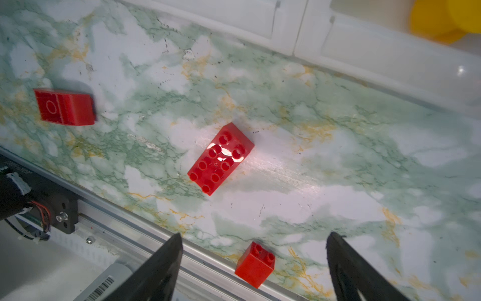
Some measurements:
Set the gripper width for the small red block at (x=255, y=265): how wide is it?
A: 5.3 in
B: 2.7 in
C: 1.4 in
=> C
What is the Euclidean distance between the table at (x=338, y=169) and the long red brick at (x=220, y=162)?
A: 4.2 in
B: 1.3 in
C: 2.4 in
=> A
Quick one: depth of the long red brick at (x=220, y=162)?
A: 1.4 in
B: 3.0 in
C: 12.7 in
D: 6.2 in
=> D
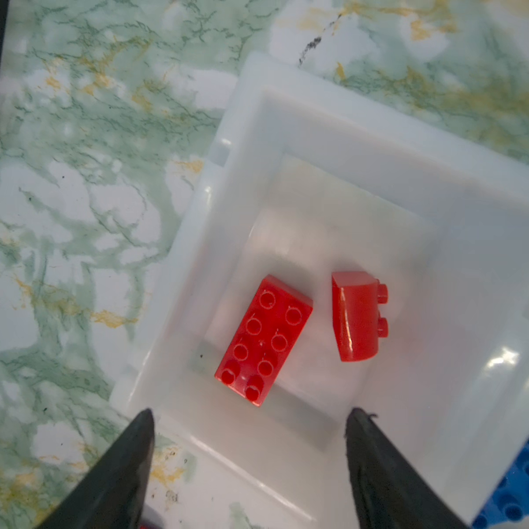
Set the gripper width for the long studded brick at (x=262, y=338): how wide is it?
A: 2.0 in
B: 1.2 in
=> B
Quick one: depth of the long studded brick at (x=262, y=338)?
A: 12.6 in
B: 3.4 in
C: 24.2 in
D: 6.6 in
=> D
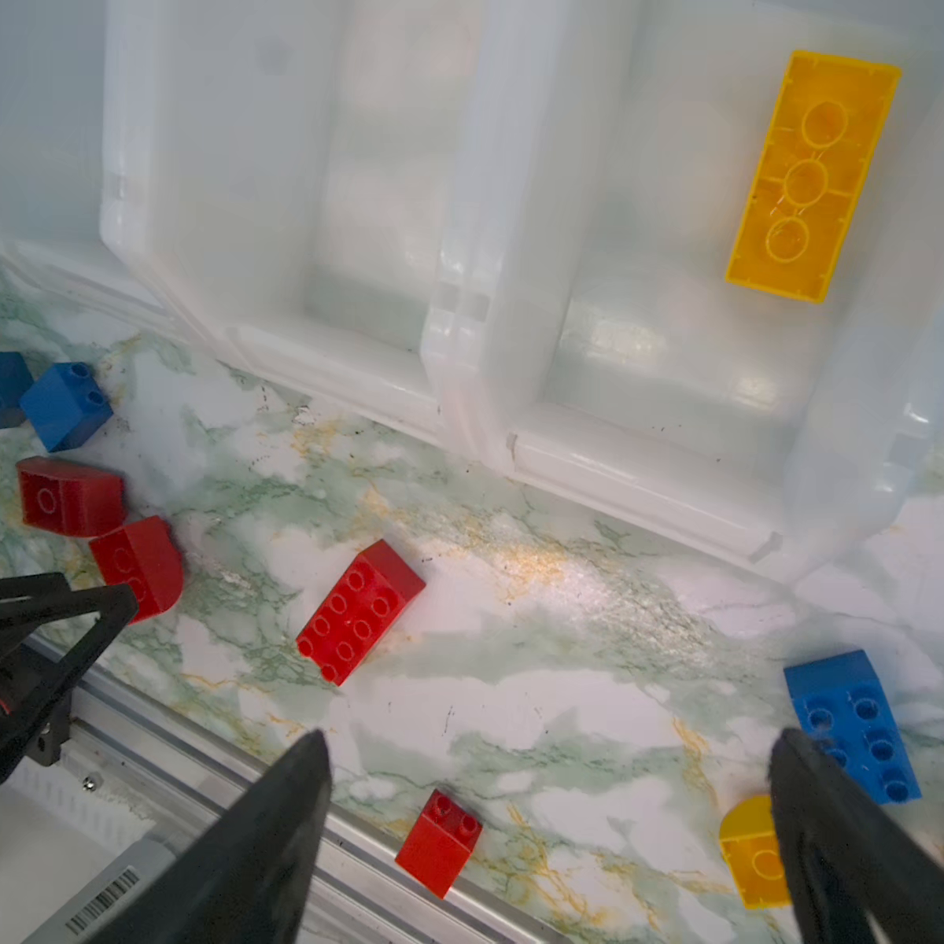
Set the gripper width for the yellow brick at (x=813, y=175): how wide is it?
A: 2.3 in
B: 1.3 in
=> B
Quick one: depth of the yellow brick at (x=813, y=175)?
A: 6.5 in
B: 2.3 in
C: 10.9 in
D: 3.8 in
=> A
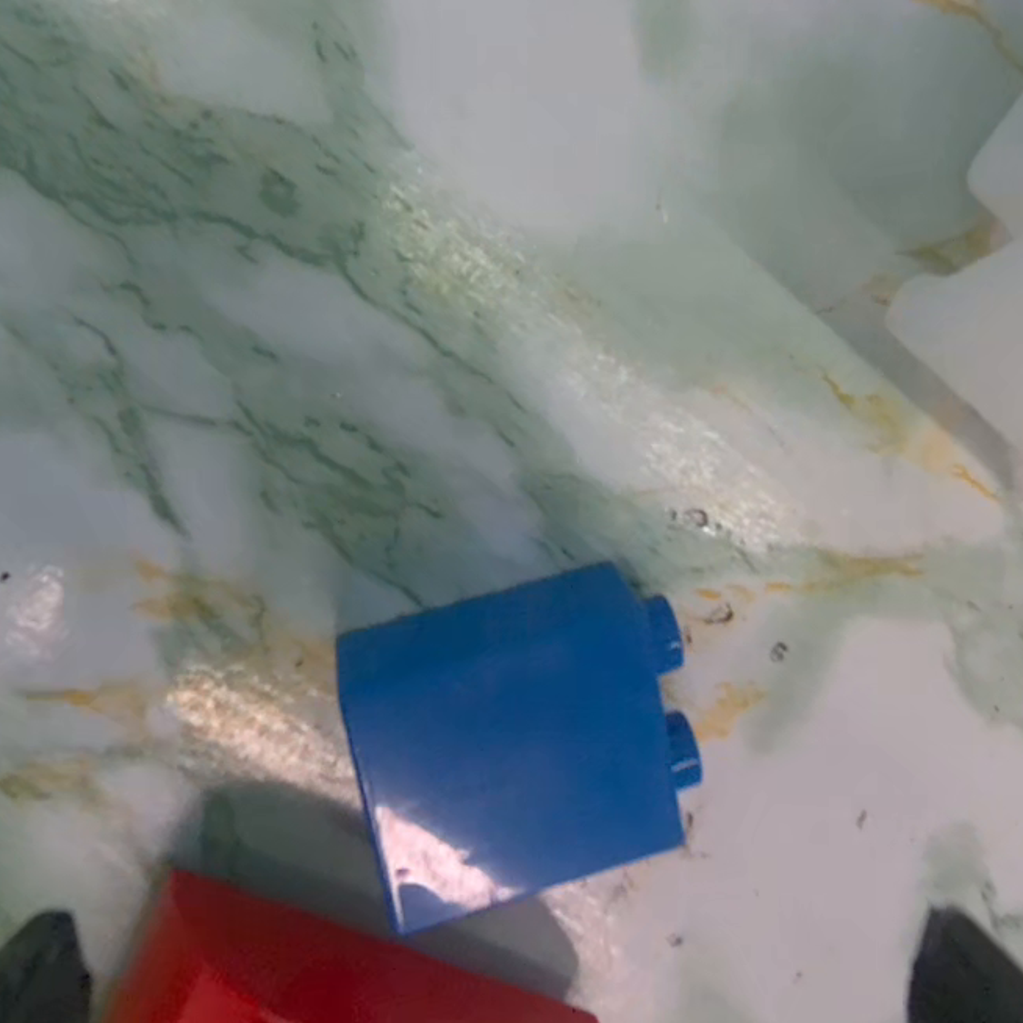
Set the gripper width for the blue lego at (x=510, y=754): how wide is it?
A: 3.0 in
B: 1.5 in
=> B
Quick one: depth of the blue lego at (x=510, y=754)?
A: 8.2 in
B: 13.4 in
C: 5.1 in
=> C
